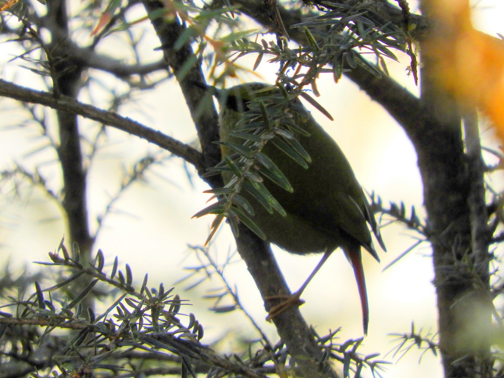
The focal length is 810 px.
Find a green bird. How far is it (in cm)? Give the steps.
Position in the image: (310, 181)
Opposite edges: (239, 85), (366, 332)
Size in pixels = √((366 − 239)² + (332 − 85)²) = 278 px
Physical size ≈ 10.5 cm
Depth = focal length × physical size / size in pixels = 810 × 10.5 / 278 = 30.6 cm
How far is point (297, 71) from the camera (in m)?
0.186
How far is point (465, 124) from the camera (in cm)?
26.3
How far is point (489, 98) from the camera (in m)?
0.216
